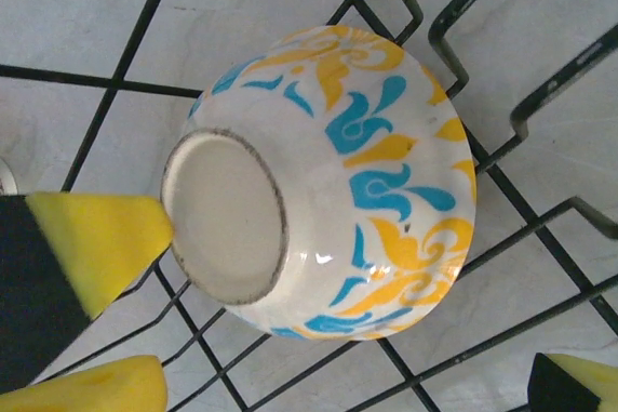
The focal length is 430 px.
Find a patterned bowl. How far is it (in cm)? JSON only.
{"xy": [318, 193], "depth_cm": 10.7}
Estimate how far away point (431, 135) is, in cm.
11.4
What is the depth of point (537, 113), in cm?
14.9
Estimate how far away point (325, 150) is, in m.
0.11
